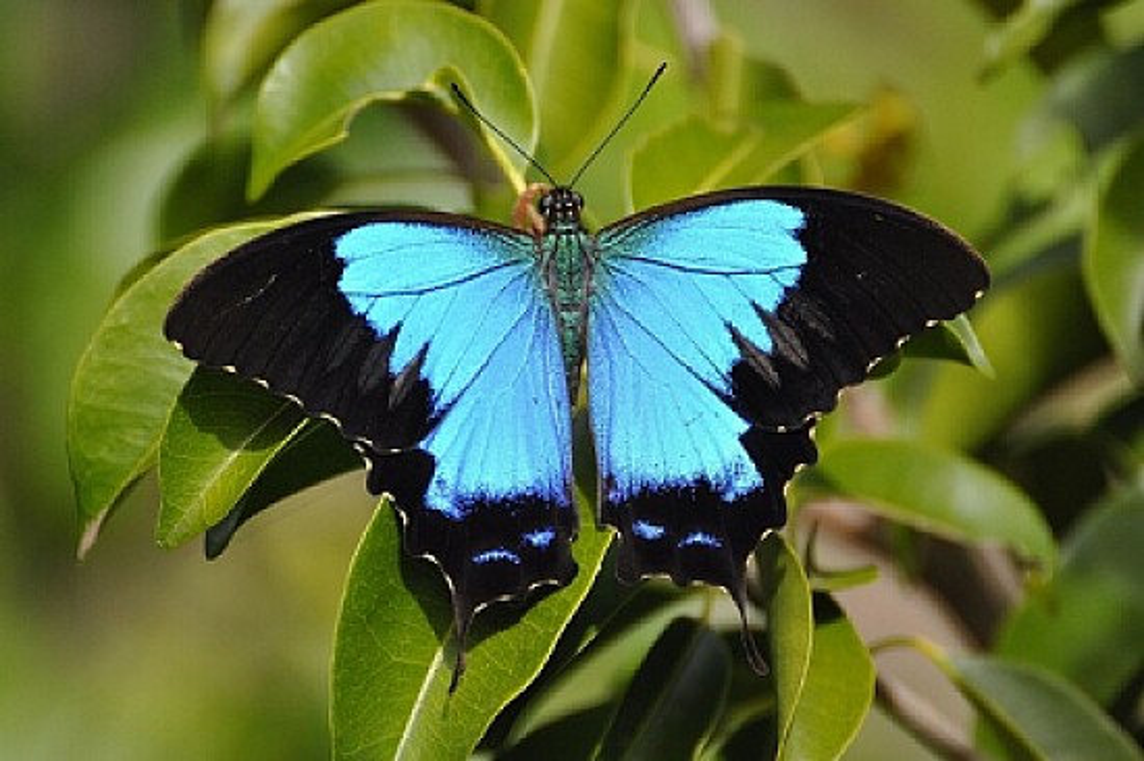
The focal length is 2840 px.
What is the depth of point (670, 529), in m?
0.35
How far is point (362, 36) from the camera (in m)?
0.37
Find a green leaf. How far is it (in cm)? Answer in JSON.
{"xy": [132, 383], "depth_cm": 35.5}
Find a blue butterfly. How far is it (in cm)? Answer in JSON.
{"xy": [529, 331], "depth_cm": 38.3}
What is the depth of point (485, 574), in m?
0.34
